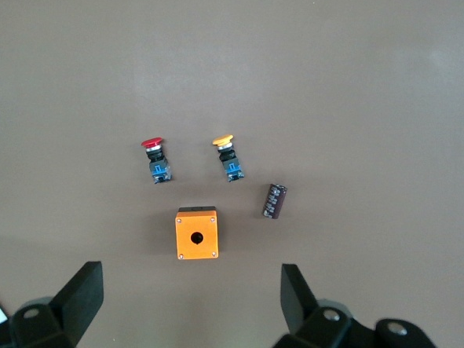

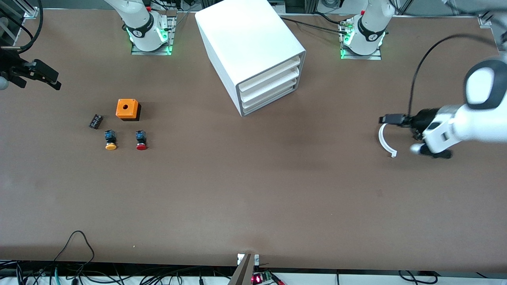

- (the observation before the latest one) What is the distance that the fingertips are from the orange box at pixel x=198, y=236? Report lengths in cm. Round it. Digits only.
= 40
